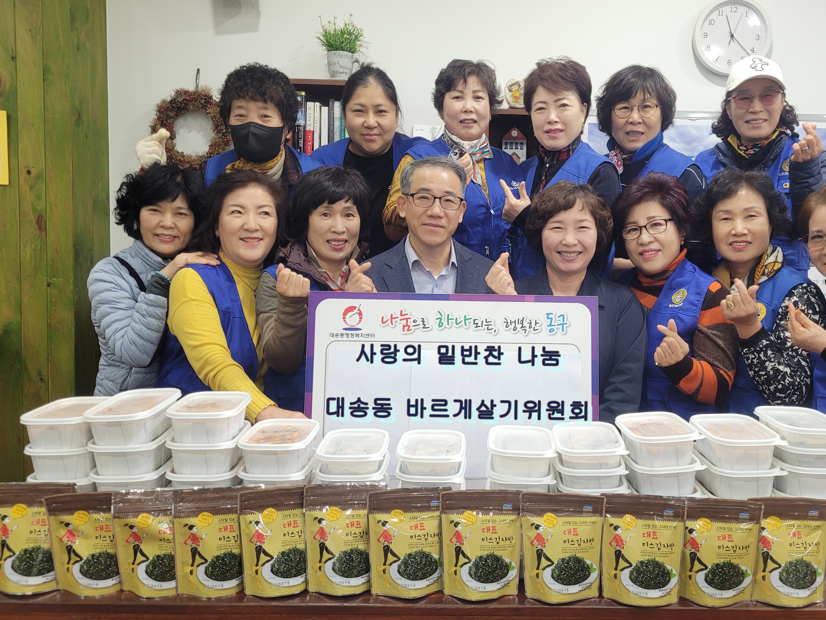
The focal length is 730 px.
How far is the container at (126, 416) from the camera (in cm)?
137.2
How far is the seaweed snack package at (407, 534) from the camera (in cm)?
126.8
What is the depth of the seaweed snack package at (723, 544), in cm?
127.1
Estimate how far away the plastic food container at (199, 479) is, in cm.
149.6
